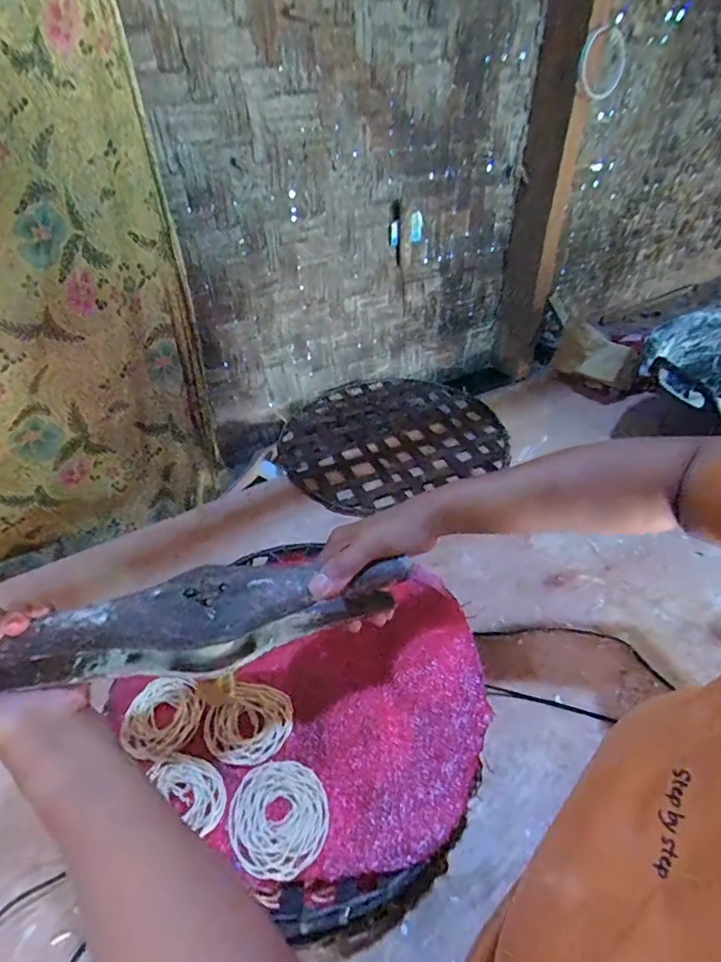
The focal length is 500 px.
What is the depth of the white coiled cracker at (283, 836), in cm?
39.4
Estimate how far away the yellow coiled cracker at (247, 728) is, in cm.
45.0
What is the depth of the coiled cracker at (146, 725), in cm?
46.3
